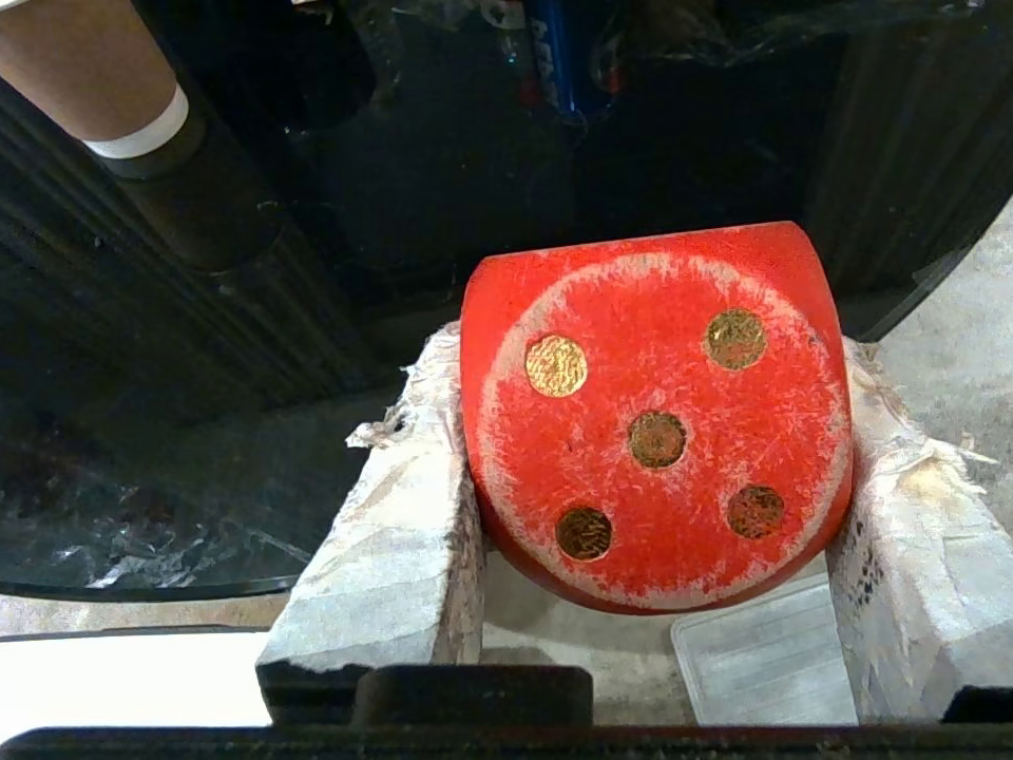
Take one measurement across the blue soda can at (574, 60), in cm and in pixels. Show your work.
Physical size ~ 4.8 cm
Endpoints: (536, 60), (622, 60)
Apparent size = 622 - 536 = 86 px
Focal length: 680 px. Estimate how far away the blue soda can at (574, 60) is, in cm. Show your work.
Distance from the camera = focal length * physical size / apparent size = 680 * 4.8 / 86 = 38.0 cm
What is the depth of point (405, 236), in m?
0.33
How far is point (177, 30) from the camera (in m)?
0.41
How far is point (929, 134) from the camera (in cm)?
33.4
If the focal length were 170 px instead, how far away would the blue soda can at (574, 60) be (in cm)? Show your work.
Distance from the camera = focal length * physical size / apparent size = 170 * 4.8 / 86 = 9.5 cm
